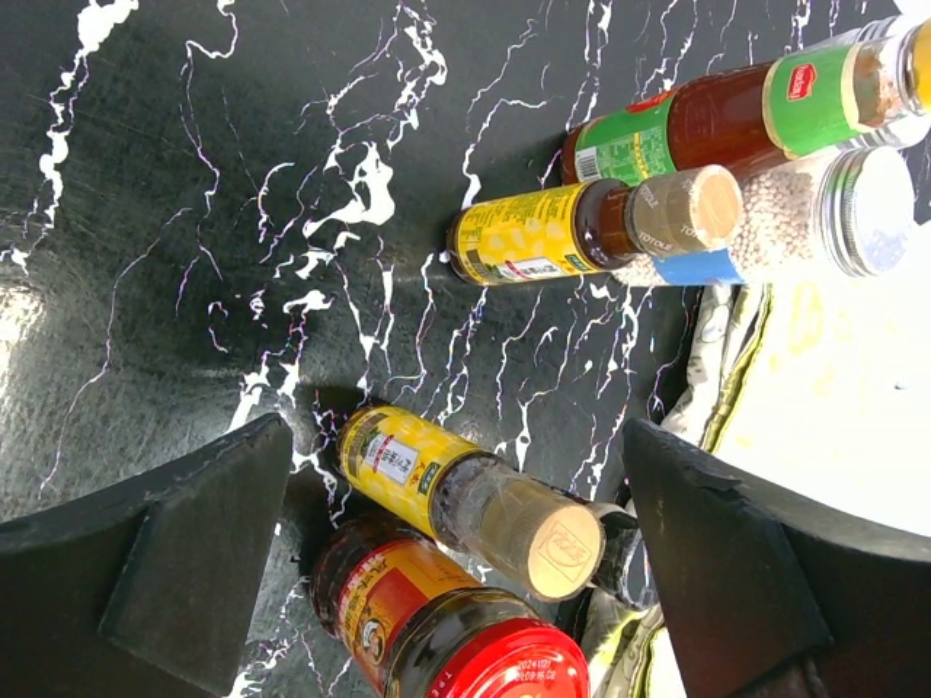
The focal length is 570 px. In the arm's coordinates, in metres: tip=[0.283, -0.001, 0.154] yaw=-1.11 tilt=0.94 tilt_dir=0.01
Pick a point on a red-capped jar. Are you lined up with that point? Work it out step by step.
Red-capped jar: at (431, 633)
Going straight down, the gripper lands at: (308, 380)
Gap right in the picture ≈ 0.011 m
Gap up in the picture ≈ -0.077 m
Picture right, in the arm's axes = (cos(yaw), sin(yaw)) = (cos(-1.11), sin(-1.11)) = (0.445, -0.896)
Picture up, in the arm's axes = (-sin(yaw), cos(yaw)) = (0.896, 0.445)
Move = gap right * picture right + gap up * picture up = 0.011 * (0.445, -0.896) + (-0.077) * (0.896, 0.445) = (-0.064, -0.044) m
Target = tip + move = (0.283, -0.001) + (-0.064, -0.044) = (0.219, -0.045) m
Distance to move = sqrt((-0.064)^2 + (-0.044)^2) = 0.078 m
Lined up (within 0.02 m)? 0.078 >= 0.02, so no
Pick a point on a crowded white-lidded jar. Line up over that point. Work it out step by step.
Crowded white-lidded jar: at (829, 217)
Going straight down, the gripper lands at: (308, 380)
Gap right in the picture ≈ 0.185 m
Gap up in the picture ≈ 0.076 m
Picture right, in the arm's axes = (cos(yaw), sin(yaw)) = (cos(-1.11), sin(-1.11)) = (0.445, -0.896)
Picture up, in the arm's axes = (-sin(yaw), cos(yaw)) = (0.896, 0.445)
Move = gap right * picture right + gap up * picture up = 0.185 * (0.445, -0.896) + 0.076 * (0.896, 0.445) = (0.150, -0.132) m
Target = tip + move = (0.283, -0.001) + (0.150, -0.132) = (0.433, -0.133) m
Distance to move = sqrt(0.150^2 + (-0.132)^2) = 0.200 m
Lined up already (within 0.02 m)? 0.200 >= 0.02, so no
